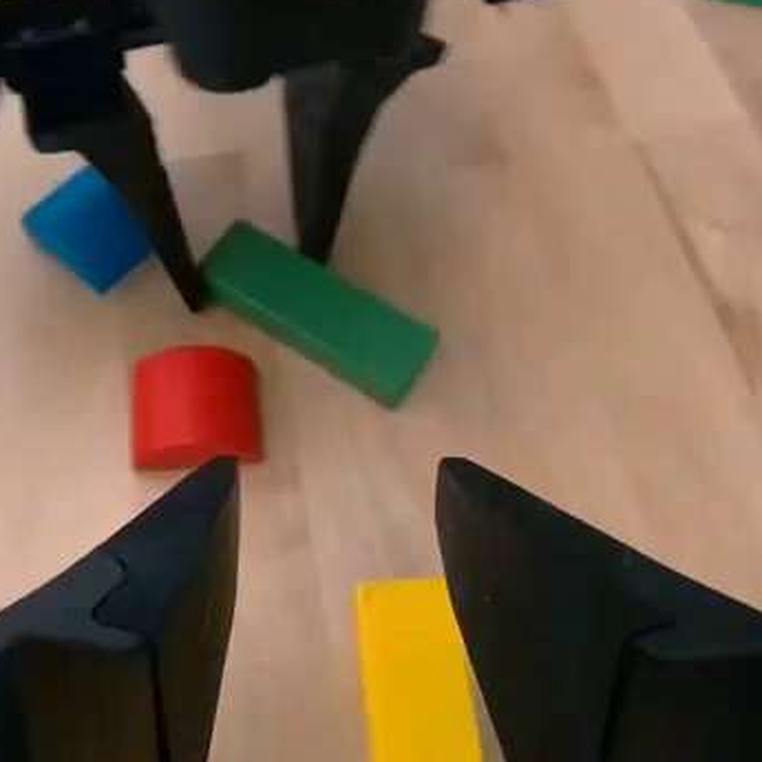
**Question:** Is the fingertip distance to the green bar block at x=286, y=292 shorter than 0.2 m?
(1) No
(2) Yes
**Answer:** (2)

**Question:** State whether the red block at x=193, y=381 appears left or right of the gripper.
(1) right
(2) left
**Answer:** (2)

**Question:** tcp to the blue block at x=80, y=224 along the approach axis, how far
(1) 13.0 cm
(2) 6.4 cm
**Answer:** (1)

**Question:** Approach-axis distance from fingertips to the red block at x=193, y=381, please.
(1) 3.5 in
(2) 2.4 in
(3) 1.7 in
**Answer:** (1)

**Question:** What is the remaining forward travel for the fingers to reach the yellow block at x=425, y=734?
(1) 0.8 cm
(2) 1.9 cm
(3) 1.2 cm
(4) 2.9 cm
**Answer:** (4)

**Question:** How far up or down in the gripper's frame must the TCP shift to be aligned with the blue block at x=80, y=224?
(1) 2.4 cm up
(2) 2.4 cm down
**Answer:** (1)

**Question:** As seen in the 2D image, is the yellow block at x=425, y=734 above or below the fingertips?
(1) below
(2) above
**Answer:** (1)

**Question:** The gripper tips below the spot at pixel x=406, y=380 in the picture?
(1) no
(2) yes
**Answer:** (2)

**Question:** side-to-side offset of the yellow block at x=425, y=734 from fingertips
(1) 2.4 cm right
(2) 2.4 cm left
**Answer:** (1)

